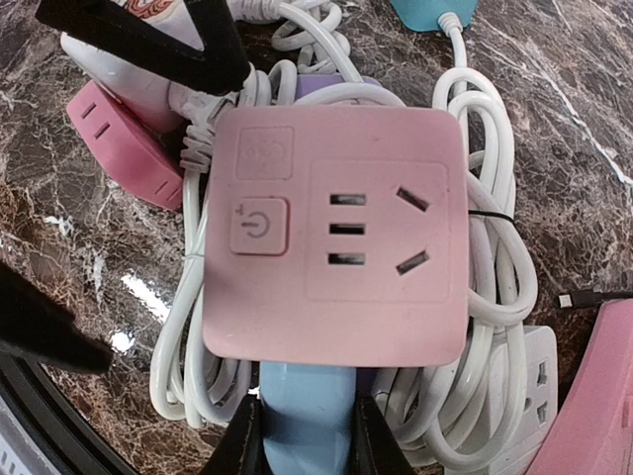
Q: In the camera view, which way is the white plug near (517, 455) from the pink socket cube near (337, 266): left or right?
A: Right.
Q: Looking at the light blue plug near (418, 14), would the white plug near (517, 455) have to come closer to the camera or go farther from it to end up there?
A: Farther.
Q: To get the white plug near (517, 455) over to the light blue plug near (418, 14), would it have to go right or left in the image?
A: Left.
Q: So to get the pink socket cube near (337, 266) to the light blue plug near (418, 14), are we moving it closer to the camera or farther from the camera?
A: Farther.
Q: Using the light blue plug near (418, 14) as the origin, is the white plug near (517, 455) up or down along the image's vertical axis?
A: Down.
